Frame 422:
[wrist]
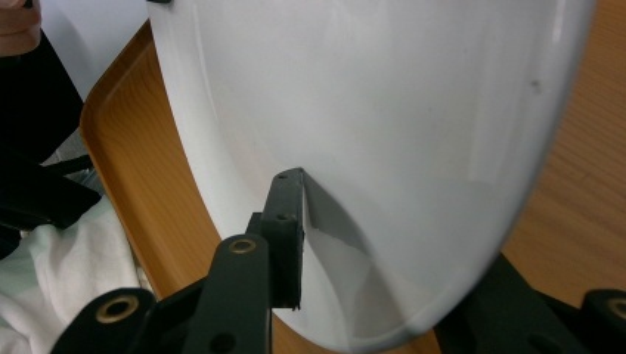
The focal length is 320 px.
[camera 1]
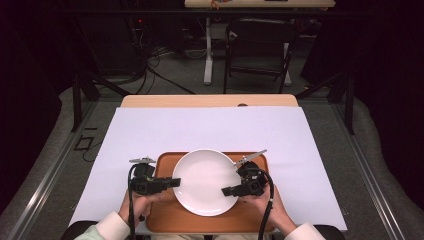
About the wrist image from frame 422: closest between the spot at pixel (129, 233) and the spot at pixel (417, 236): the spot at pixel (417, 236)
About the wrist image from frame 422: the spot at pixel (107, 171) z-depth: 23cm
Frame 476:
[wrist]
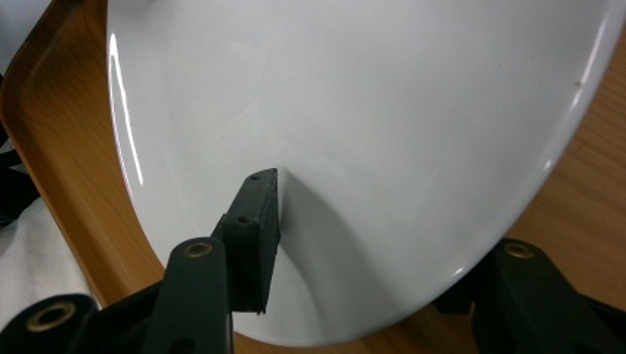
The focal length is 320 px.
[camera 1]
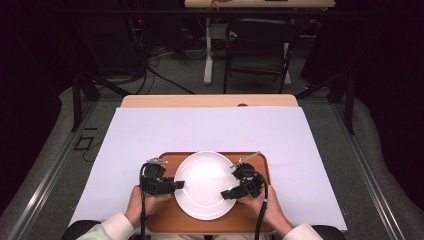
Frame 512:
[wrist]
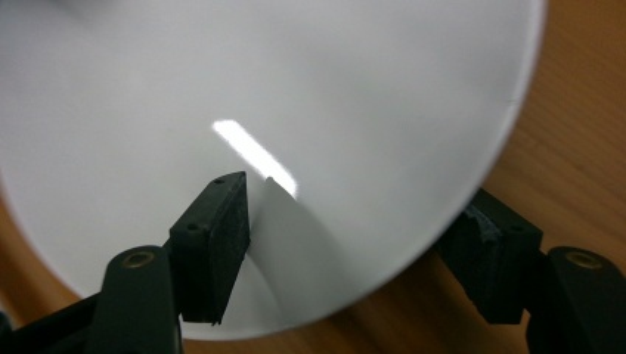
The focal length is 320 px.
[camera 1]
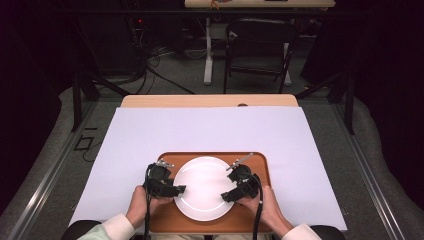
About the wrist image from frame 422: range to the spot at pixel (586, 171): 12cm
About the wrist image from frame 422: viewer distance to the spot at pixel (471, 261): 6cm
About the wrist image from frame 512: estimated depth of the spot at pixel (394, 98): 9cm
